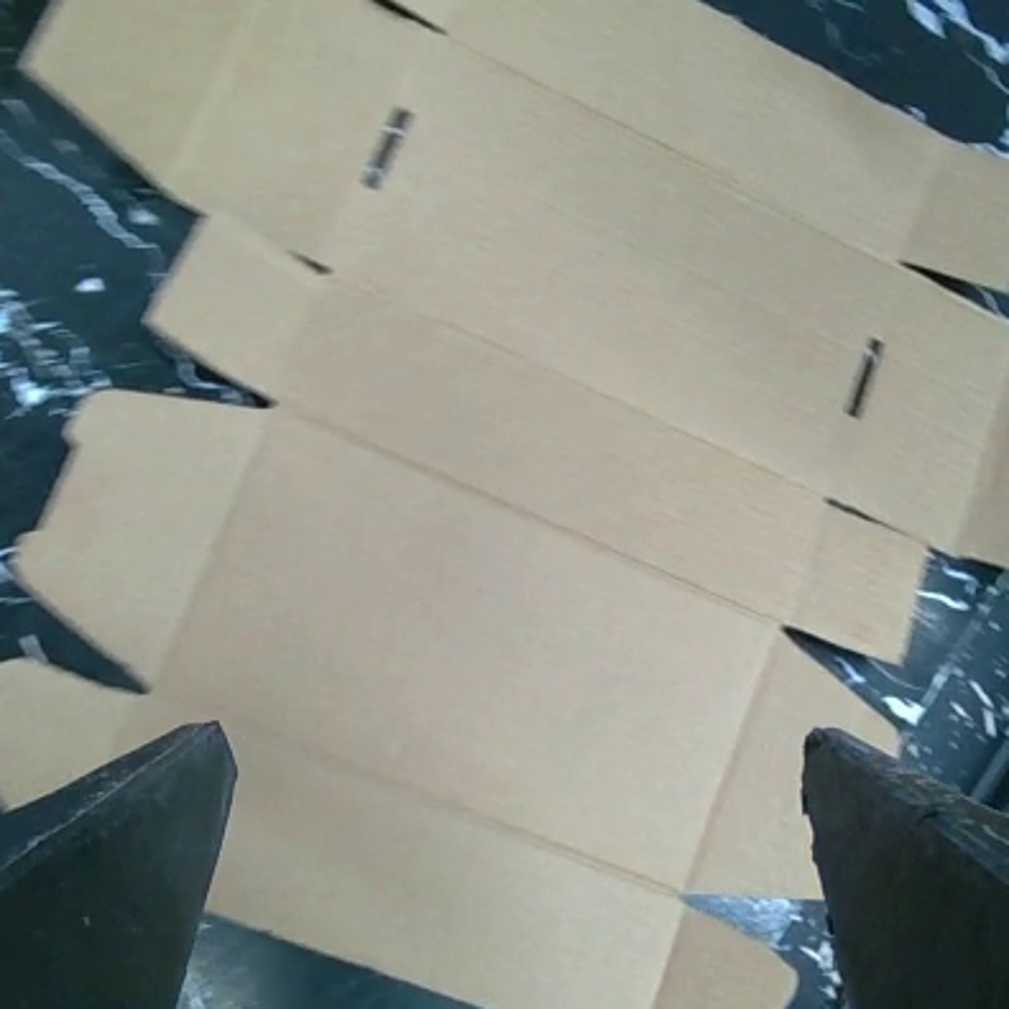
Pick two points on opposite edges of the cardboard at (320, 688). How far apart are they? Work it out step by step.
Physical size ≈ 24.7 cm
Edges: (20, 552), (776, 895)
Size in pixels = √((776 - 20)² + (895 - 552)²) = 830 px
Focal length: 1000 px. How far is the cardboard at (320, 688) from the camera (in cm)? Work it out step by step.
Distance from the camera = focal length · physical size / size in pixels = 1000 · 24.7 / 830 = 29.8 cm
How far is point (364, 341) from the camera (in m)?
0.308
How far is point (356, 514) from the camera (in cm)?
30.1
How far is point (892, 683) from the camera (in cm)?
33.2
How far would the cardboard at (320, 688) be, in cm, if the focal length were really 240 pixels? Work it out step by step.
Distance from the camera = focal length · physical size / size in pixels = 240 · 24.7 / 830 = 7.1 cm
